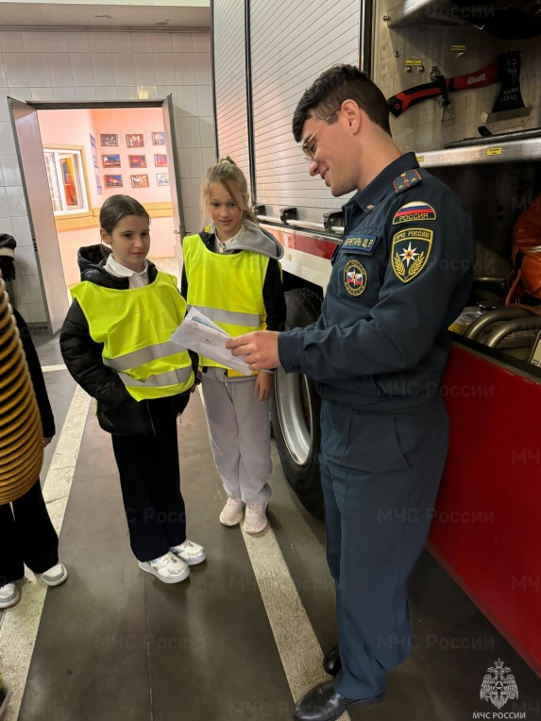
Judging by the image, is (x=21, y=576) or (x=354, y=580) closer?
(x=354, y=580)

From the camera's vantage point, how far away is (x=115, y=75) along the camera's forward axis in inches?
238

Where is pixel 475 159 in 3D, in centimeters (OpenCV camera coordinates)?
(51, -51, 123)

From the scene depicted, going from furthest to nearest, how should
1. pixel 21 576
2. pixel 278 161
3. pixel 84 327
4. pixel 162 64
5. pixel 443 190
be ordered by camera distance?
pixel 162 64
pixel 278 161
pixel 21 576
pixel 84 327
pixel 443 190

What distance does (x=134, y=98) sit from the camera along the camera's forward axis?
616cm

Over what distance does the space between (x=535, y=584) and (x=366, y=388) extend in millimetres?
620

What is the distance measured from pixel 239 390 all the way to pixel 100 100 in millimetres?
5393

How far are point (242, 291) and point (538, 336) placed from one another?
3.88ft

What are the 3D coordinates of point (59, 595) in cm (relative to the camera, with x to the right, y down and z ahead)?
(-94, 104, 218)

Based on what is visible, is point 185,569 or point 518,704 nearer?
point 518,704

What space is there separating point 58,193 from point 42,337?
216 inches

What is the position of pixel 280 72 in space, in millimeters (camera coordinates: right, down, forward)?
(50, -1392, 2358)

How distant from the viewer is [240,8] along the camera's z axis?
117 inches

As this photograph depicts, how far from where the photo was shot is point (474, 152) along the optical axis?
123cm

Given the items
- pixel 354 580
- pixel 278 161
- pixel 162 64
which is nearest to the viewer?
pixel 354 580

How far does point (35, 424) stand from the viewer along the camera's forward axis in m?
1.23

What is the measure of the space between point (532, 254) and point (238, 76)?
245 cm

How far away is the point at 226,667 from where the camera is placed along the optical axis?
5.94ft

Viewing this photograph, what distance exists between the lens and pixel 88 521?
270cm

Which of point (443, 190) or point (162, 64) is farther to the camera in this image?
point (162, 64)

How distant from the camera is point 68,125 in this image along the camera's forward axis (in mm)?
10478

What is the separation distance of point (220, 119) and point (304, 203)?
2088 millimetres

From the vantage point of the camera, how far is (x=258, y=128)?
2.85 m
